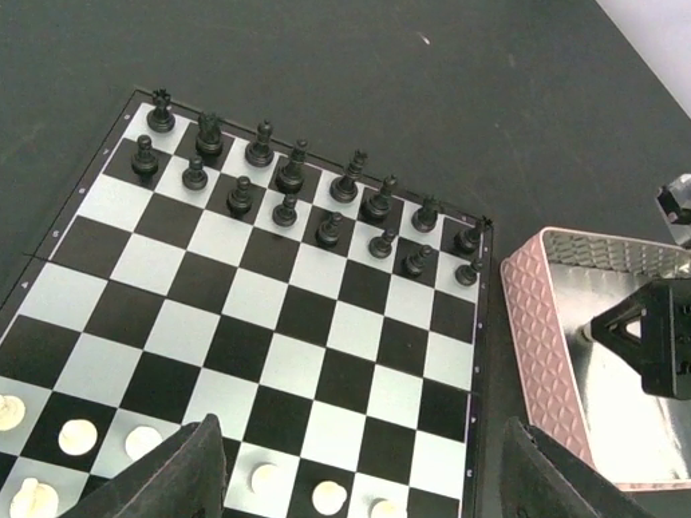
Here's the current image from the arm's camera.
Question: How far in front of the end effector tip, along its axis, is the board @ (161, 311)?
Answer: 17.5 centimeters

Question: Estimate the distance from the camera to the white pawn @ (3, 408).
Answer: 23.0 centimeters

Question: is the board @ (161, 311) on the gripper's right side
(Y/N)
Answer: N

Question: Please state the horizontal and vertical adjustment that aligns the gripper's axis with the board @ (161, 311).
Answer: 11.2 centimeters left, then 7.2 centimeters down

